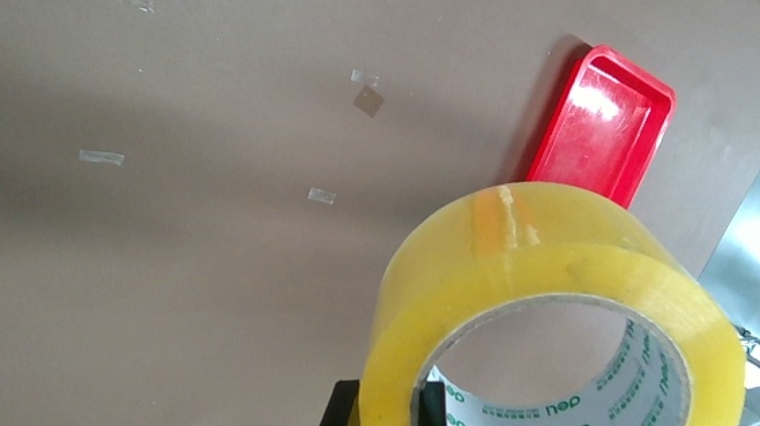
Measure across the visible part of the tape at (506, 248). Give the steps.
Actual span: about 9.5 cm
Edges: (371, 338), (742, 353)
Span in pixels = sqrt((742 - 371)^2 + (353 - 338)^2) = 371 px
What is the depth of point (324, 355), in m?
0.667
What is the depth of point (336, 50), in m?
0.508
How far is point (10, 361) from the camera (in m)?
0.452
